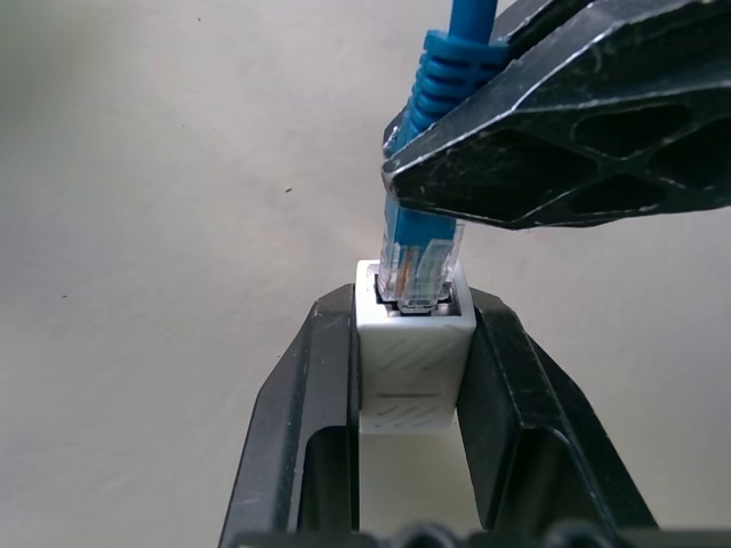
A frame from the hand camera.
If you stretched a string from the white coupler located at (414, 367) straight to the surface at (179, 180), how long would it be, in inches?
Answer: About 3.1 inches
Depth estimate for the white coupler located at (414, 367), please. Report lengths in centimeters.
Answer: About 8.1 centimeters
